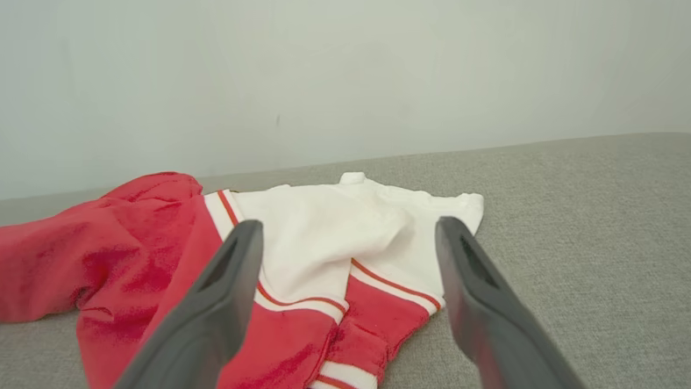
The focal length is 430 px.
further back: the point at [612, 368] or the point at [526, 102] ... the point at [526, 102]
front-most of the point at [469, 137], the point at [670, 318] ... the point at [670, 318]
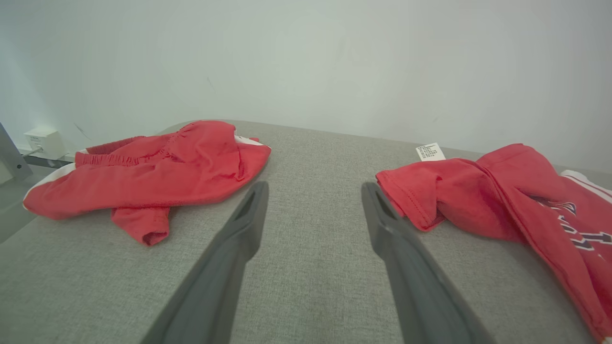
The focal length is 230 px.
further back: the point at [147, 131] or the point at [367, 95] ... the point at [147, 131]
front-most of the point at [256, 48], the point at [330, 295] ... the point at [330, 295]
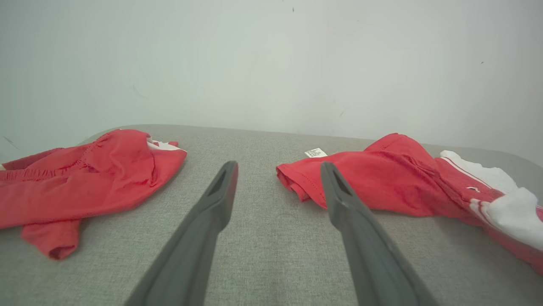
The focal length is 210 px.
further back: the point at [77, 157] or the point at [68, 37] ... the point at [68, 37]
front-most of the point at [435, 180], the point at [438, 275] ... the point at [438, 275]
